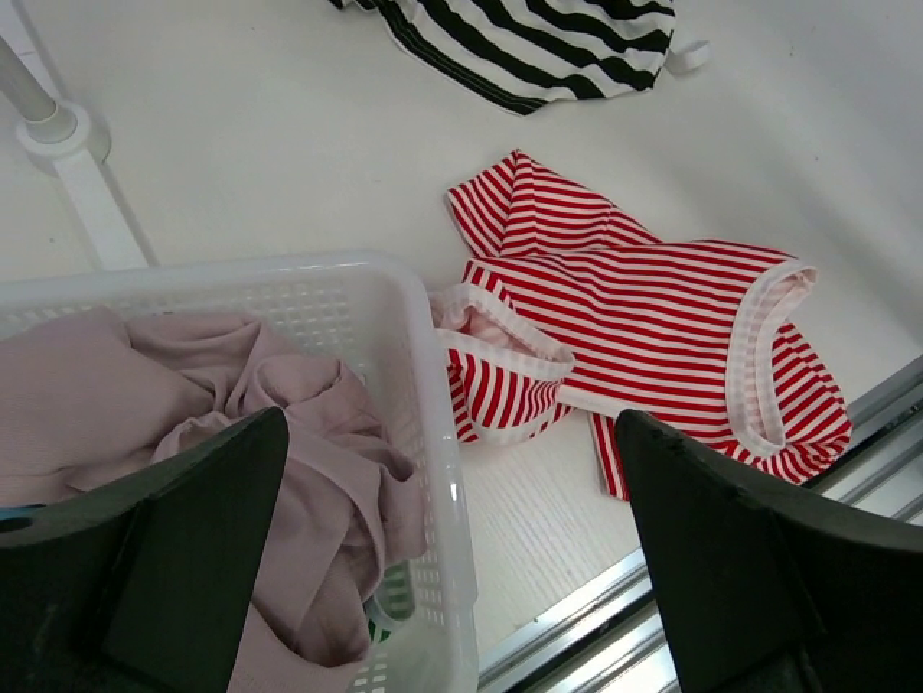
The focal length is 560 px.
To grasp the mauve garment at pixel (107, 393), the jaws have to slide left.
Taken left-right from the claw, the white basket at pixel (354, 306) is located 70 mm left.
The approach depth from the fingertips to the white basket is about 176 mm.
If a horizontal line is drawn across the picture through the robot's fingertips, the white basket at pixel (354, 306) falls above it.
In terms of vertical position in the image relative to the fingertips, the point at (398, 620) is further down.
